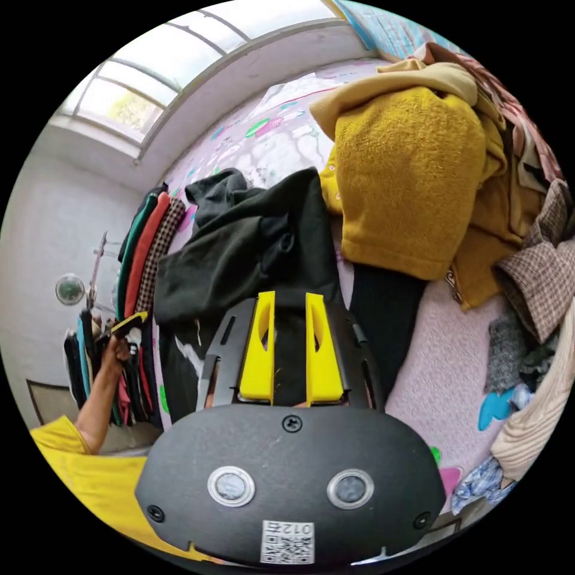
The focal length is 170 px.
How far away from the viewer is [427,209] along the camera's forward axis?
0.119 m

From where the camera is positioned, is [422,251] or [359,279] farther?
[359,279]

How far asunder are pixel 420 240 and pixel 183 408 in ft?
2.109

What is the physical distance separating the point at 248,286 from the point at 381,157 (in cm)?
26.6

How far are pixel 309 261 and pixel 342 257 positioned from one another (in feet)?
0.177

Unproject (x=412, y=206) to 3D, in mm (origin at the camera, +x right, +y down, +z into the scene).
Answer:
(126, -90, 128)

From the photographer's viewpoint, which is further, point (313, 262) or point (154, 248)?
point (154, 248)

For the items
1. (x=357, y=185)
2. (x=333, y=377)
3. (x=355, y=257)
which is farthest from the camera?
(x=355, y=257)

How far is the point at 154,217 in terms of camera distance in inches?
19.63

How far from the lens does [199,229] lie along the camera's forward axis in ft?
1.112

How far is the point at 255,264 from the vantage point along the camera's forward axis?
277mm

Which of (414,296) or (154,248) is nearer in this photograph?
(414,296)

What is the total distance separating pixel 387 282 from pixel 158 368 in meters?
0.781

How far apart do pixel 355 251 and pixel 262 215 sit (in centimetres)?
16.5

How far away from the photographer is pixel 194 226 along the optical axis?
1.358 ft

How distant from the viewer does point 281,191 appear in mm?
240

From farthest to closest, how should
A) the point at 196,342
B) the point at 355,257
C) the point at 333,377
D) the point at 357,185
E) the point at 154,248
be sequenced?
the point at 154,248, the point at 196,342, the point at 355,257, the point at 357,185, the point at 333,377

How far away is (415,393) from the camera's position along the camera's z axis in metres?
0.172

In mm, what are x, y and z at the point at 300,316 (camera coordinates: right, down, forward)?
(18, 33, 246)

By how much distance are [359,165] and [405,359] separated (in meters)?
0.243

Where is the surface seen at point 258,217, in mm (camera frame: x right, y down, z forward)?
(-52, -131, 265)

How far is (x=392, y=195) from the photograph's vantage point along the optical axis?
13.5cm

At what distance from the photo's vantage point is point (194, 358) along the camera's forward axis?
37.3 cm
